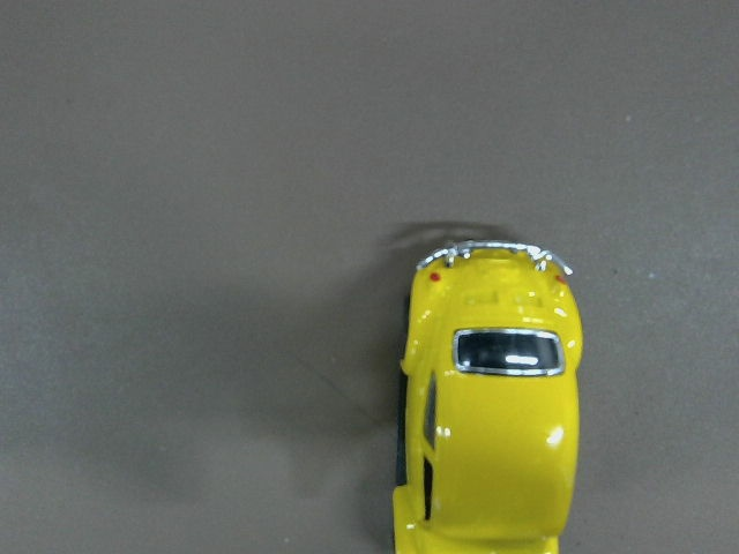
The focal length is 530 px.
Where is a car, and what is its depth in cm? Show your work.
Location: (495, 427)
Opposite edges: (405, 395), (579, 405)
Apparent span = sqrt((579 - 405)**2 + (405 - 395)**2) = 174 px
Real span ~ 4.3 cm
Distance from the camera = focal length * real span / apparent span = 530 * 4.3 / 174 = 13.1 cm
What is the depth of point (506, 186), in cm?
14.9
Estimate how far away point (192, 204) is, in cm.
15.0
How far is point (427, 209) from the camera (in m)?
0.150
